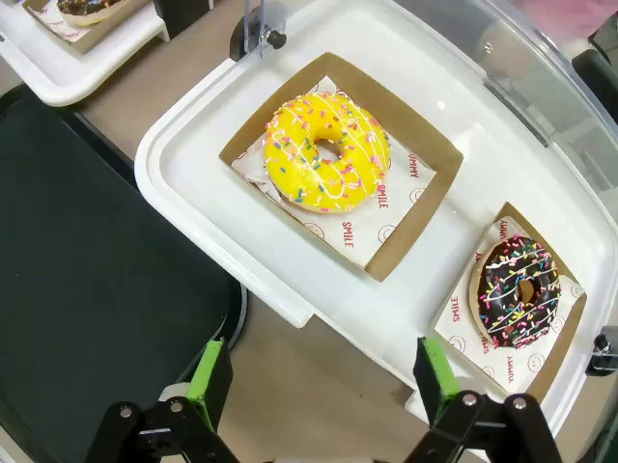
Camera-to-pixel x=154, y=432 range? 3.3 inches
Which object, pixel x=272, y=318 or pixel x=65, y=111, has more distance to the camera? pixel x=65, y=111
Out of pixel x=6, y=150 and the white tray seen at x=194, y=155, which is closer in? the white tray seen at x=194, y=155
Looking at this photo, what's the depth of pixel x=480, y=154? 9.9 inches
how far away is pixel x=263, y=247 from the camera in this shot 9.1 inches
